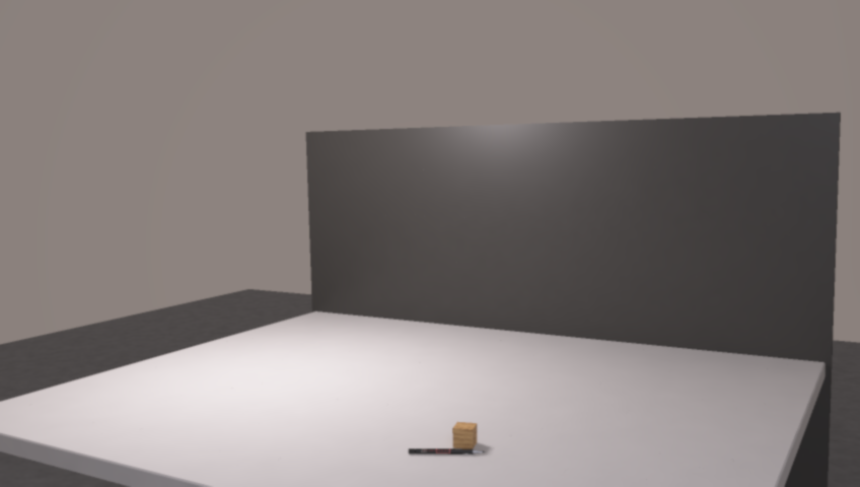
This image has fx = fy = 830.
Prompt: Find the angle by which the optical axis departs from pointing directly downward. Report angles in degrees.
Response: 84

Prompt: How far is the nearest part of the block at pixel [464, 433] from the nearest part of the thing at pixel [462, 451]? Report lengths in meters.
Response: 0.014

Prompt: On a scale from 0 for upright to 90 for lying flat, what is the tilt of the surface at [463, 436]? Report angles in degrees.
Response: 0

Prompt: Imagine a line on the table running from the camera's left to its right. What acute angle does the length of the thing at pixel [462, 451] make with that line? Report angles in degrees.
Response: 5

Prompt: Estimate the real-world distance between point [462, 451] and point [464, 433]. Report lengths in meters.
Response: 0.029

